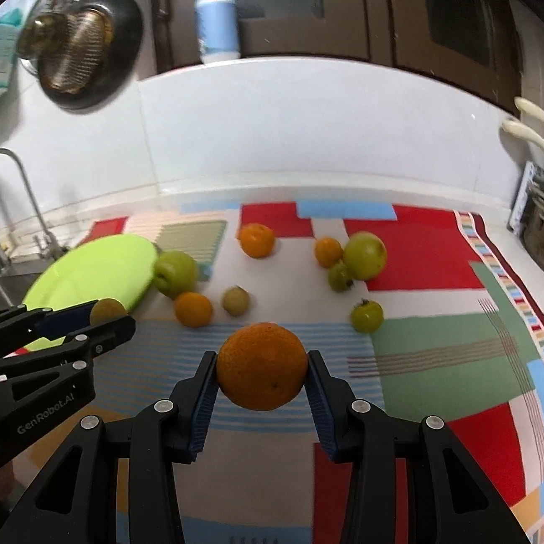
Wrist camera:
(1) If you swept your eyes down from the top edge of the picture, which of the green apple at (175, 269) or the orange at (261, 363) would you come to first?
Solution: the green apple
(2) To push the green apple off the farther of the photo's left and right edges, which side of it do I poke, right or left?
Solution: left
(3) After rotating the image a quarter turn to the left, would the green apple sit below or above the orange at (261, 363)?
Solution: below
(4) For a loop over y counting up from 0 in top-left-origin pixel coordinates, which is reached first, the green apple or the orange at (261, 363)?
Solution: the green apple
